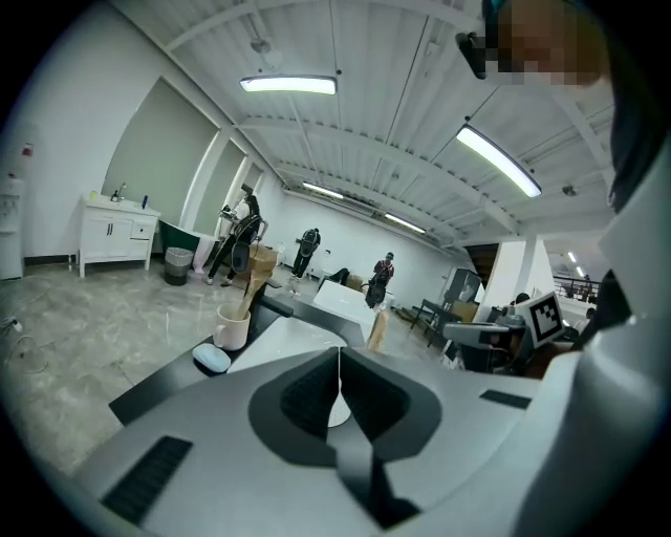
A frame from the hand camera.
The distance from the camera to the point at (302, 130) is 1.96 meters.
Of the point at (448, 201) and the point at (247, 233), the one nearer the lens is the point at (247, 233).
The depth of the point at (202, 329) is 1.18 meters.
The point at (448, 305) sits 3.48 meters from the camera.
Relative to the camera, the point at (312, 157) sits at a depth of 2.83 meters.
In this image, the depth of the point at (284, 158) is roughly 3.54 meters.
